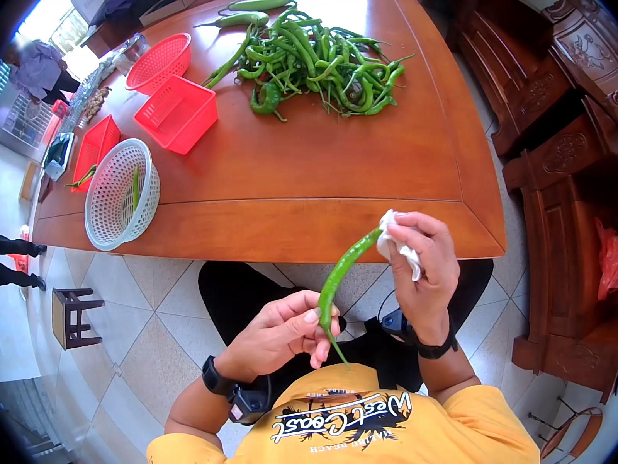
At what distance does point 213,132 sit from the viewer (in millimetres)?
357

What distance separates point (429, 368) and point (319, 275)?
1.887 feet

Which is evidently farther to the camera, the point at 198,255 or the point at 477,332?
the point at 477,332

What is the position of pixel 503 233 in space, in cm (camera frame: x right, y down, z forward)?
(30.9, 0.3, 28.7)

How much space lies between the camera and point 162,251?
0.328 metres

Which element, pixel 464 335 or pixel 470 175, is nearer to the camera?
pixel 470 175

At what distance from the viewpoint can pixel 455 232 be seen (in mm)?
292

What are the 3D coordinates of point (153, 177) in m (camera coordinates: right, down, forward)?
(-0.239, -0.082, 0.302)

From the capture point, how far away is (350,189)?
0.319 metres

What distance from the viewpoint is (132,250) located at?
1.082ft

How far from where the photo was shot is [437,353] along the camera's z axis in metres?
0.235

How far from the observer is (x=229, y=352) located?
22.1cm

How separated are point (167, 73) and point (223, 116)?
191 mm

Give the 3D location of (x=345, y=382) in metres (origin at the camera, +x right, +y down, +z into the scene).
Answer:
(0.056, 0.247, 0.330)

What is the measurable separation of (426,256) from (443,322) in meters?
0.102

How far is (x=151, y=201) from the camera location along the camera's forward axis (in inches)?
11.88

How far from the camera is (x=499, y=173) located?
0.880 m

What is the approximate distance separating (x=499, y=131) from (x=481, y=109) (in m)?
0.285

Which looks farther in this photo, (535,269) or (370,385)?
(535,269)

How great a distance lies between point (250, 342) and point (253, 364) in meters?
0.032

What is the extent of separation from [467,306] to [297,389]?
384mm
